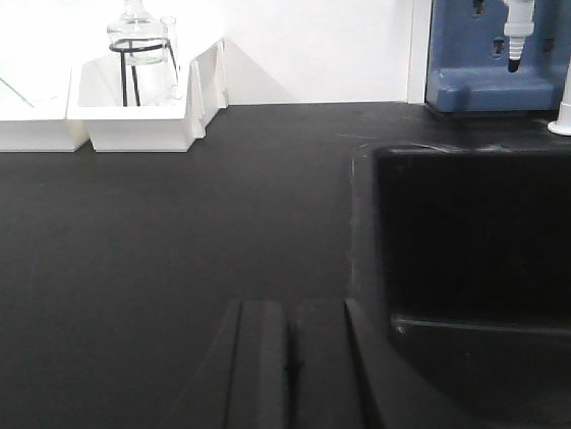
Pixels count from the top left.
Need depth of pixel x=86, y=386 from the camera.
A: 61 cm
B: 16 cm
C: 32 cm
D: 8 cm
C
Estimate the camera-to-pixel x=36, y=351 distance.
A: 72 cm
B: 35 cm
B
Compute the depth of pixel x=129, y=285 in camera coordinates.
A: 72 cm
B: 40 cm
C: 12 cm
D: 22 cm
B
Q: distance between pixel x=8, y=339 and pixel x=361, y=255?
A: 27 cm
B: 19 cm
A
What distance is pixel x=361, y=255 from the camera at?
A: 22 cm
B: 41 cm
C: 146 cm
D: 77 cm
B
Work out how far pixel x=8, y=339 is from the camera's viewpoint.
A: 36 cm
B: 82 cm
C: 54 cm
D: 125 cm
A
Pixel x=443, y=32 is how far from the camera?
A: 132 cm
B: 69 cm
B
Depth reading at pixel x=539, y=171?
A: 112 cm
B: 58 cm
B
